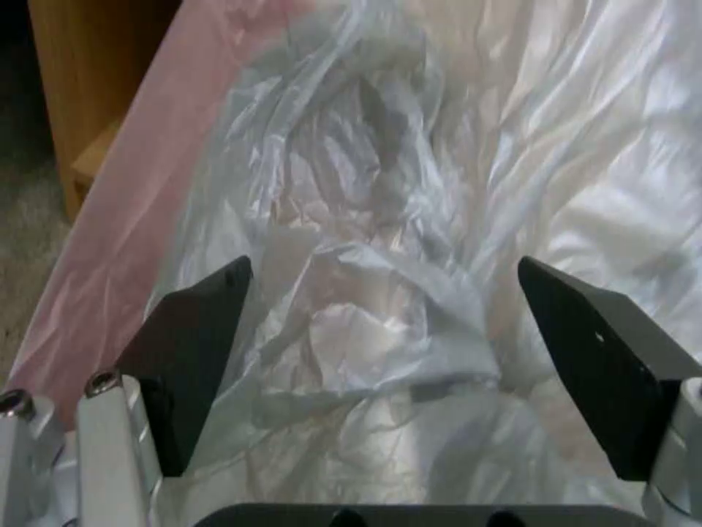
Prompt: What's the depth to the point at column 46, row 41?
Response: 32.0 centimetres

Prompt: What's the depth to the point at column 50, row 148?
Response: 46.5 centimetres

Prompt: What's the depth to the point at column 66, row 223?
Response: 43.3 centimetres

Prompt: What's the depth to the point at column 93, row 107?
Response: 40.5 centimetres

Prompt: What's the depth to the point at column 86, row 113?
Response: 39.6 centimetres

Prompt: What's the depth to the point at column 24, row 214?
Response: 41.7 centimetres

